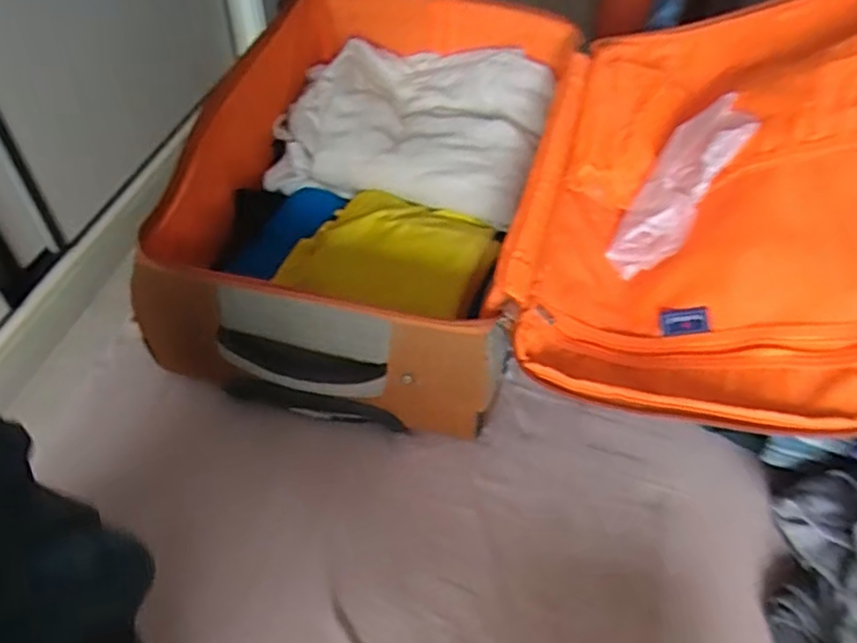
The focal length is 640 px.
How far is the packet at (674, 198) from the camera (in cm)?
68.1
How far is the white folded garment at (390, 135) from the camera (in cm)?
86.7
